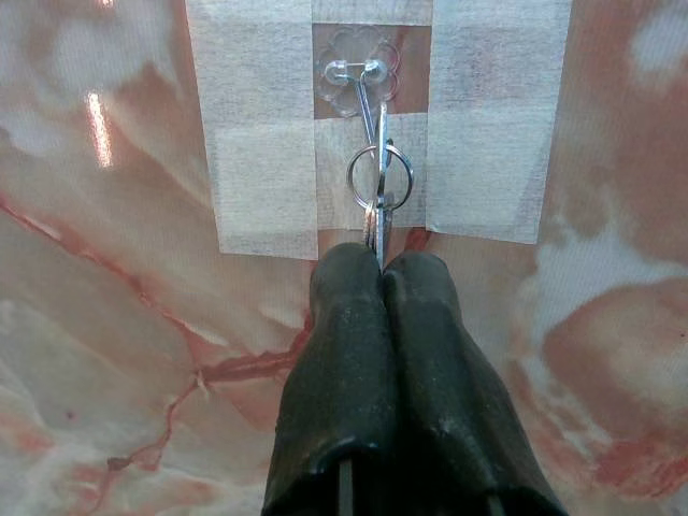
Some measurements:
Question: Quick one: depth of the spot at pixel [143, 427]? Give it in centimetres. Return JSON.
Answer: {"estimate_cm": 18.5}

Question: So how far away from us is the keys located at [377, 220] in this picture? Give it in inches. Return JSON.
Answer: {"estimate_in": 5.0}

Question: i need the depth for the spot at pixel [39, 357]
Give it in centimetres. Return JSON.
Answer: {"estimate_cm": 17.2}

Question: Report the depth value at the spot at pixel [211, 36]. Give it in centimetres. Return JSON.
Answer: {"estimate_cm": 11.0}

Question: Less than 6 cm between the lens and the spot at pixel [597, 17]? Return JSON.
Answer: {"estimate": false}

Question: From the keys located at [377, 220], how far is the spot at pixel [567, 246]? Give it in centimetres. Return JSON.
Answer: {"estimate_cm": 5.6}

